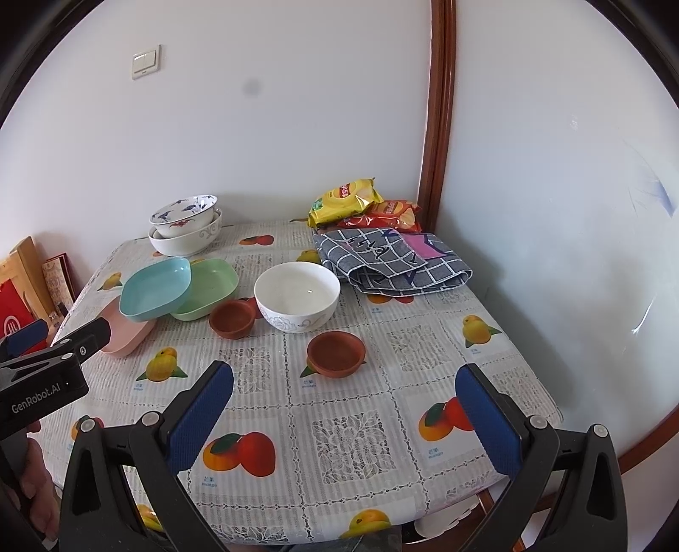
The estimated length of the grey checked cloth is 10.7 inches.
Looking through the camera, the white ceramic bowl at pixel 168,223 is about 17.7 inches away.
